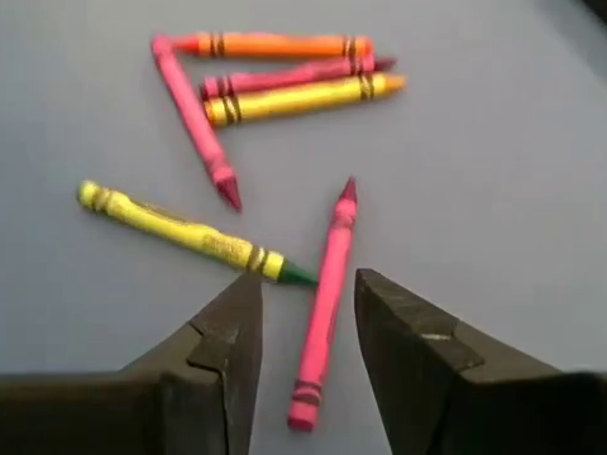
Comparing the spot at x=62, y=303 and the spot at x=424, y=223, the smaller distance from the camera belongs to the spot at x=62, y=303.
Straight-line distance, the pink crayon near x=323, y=305 to the spot at x=302, y=351: 1.7 cm.
distance from the spot at x=62, y=303 to the spot at x=76, y=331 is roughly 1.1 cm
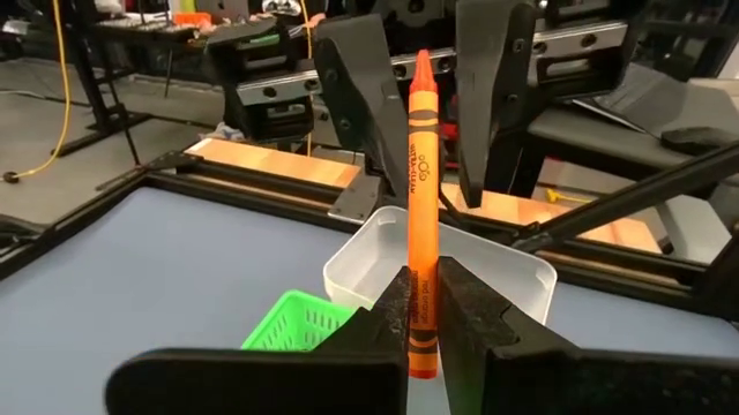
Comparing the orange crayon near x=420, y=208 and the spot at x=467, y=22, the smaller distance from the camera belongs to the orange crayon near x=420, y=208.
Straight-line distance, the spot at x=189, y=243 to the orange crayon near x=420, y=208: 41.1 cm.
distance from the spot at x=661, y=315 to the spot at x=480, y=126 is roughly 39.8 cm
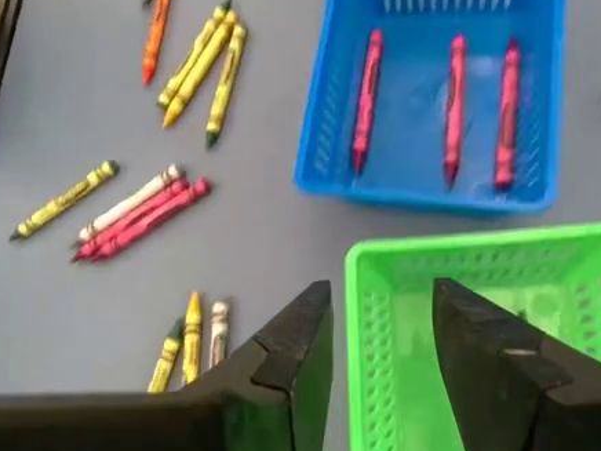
Comparing the green tray near x=558, y=290 and the spot at x=501, y=50, the smaller distance from the camera belongs to the green tray near x=558, y=290.
Straight-line distance, the spot at x=108, y=77 to the green tray near x=558, y=290: 32.8 cm.
distance from the spot at x=516, y=236 to the spot at x=295, y=106 is roughly 16.4 cm
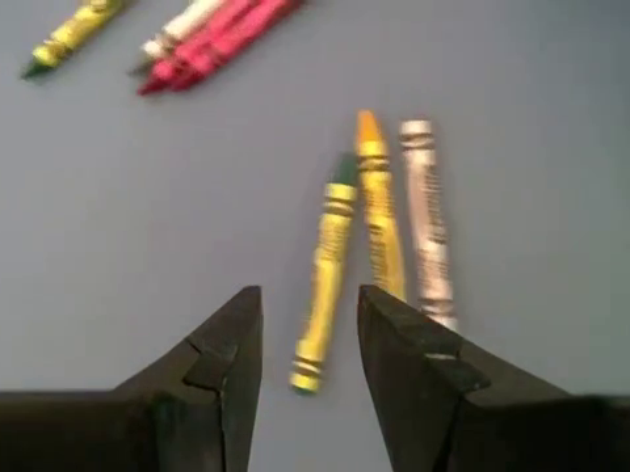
Comparing the spot at x=151, y=379 and the orange-yellow crayon near x=381, y=215, the smaller distance from the camera belongs to the spot at x=151, y=379.
Straight-line distance, the orange-yellow crayon near x=381, y=215 to the spot at x=108, y=63: 13.4 cm.
distance from the spot at x=151, y=379 to the spot at x=445, y=395 is roughly 4.4 cm
